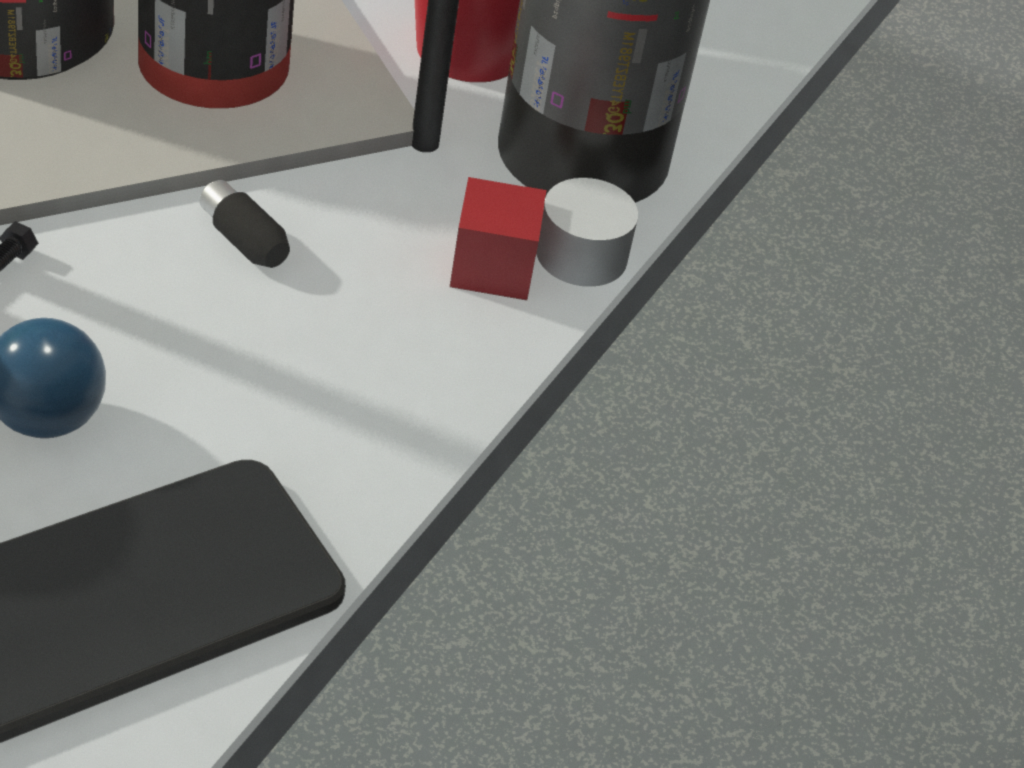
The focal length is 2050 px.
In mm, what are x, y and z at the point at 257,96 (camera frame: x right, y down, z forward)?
(-108, -122, 873)

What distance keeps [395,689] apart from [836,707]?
331 millimetres

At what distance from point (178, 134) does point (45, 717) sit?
0.293 m

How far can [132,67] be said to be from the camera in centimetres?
88.0

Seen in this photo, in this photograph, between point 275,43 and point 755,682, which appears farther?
point 755,682

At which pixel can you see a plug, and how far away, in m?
[245, 224], 0.806 m

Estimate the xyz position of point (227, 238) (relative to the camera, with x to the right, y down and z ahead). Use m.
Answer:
(-0.113, -0.058, 0.815)

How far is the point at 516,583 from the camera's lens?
5.181ft

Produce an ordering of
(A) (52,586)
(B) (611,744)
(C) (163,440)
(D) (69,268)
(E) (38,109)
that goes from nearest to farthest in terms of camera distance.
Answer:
1. (A) (52,586)
2. (C) (163,440)
3. (D) (69,268)
4. (E) (38,109)
5. (B) (611,744)

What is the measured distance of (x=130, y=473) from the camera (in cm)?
73.0

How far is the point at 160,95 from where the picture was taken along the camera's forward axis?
0.869m

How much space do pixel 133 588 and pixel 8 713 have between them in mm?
63

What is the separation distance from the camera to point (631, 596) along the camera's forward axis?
1585 millimetres

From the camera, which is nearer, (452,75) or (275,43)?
(275,43)

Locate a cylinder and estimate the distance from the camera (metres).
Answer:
[586, 232], 0.817 metres

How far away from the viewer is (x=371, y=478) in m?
0.744

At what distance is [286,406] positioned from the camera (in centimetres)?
76.4

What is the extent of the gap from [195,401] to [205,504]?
0.191ft

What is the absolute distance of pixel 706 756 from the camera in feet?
4.885
